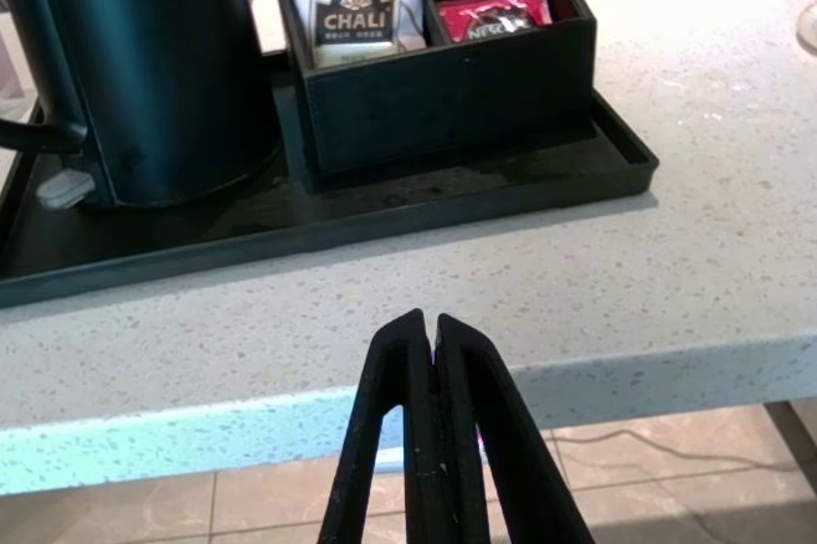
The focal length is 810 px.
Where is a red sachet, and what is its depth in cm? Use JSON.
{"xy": [512, 5], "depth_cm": 49.8}
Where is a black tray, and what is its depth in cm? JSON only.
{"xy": [54, 251], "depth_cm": 45.5}
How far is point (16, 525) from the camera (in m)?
1.44
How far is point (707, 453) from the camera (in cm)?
135.8
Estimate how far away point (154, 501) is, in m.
1.44
